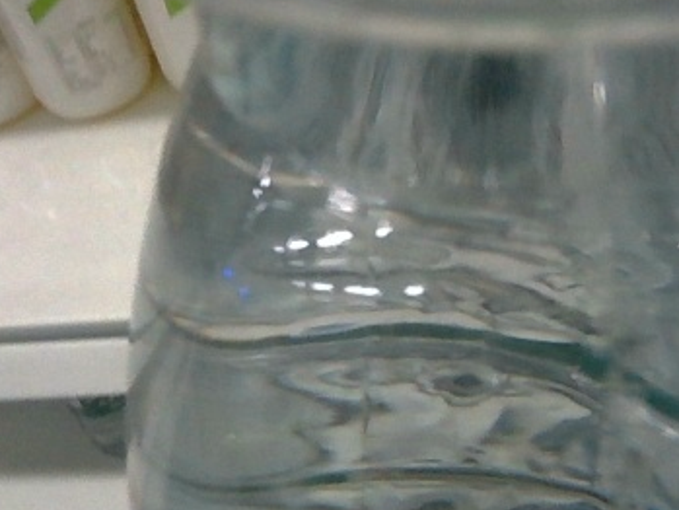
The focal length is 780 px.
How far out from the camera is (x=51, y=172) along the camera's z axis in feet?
1.471

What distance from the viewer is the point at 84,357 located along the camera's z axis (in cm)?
34.3

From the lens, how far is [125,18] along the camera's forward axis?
0.400 meters

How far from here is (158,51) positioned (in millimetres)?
390

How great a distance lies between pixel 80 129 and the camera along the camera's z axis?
46.8cm

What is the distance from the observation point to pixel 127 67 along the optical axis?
0.407m
